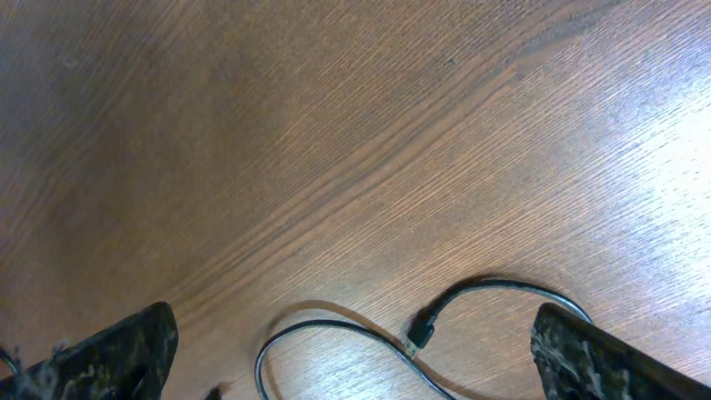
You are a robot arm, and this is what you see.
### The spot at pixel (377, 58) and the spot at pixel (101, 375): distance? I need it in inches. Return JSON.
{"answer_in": 8.2}

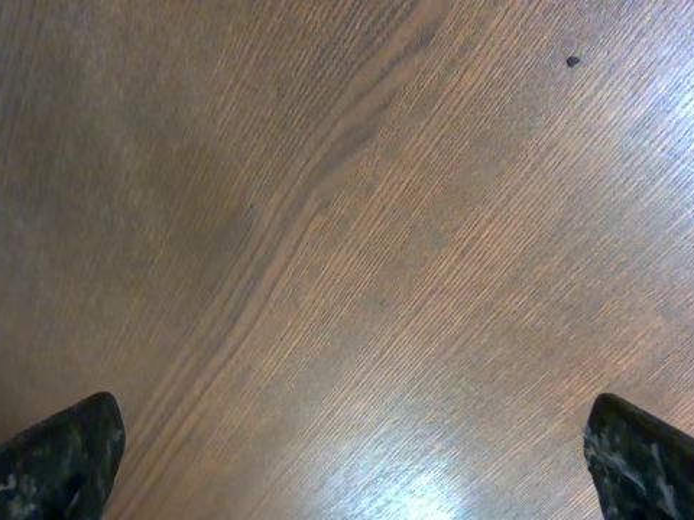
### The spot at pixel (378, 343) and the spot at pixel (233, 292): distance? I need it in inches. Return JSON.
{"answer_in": 3.5}

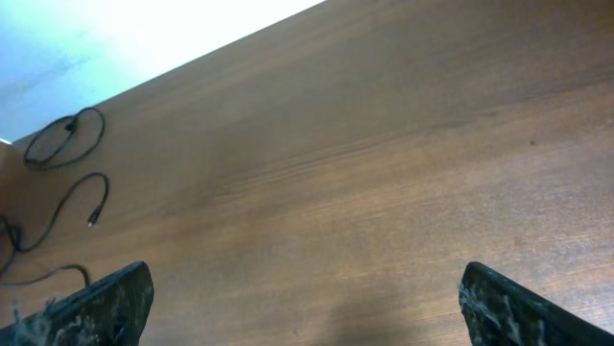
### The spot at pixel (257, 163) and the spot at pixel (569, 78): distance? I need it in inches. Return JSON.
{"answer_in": 19.3}

